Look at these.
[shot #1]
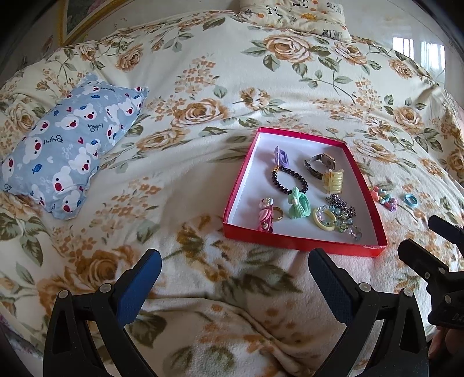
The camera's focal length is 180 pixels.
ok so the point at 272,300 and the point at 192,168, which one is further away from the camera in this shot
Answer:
point at 192,168
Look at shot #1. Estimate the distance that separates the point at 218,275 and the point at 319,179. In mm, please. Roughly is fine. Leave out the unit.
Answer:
229
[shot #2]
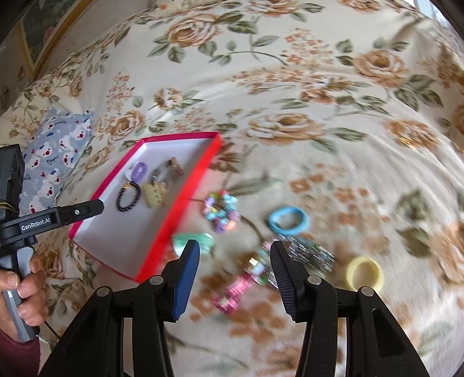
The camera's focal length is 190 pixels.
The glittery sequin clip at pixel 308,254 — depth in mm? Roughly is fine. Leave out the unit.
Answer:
163
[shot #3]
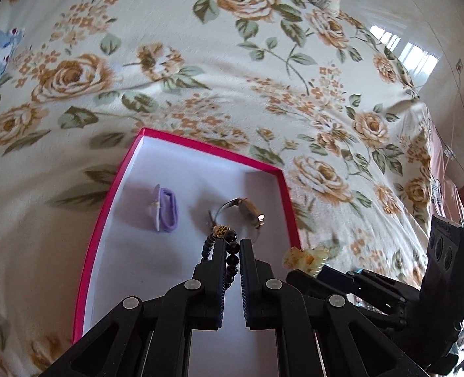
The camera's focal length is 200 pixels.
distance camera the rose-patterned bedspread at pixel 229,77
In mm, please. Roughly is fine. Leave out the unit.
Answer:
409
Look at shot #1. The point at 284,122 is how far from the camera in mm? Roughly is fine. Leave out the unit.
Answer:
486
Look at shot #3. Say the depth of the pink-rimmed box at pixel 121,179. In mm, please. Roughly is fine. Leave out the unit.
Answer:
191
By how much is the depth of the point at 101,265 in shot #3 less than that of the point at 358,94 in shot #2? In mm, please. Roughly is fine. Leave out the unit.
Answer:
201
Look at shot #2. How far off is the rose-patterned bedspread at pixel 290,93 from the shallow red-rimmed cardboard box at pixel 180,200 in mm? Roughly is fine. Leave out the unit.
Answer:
371
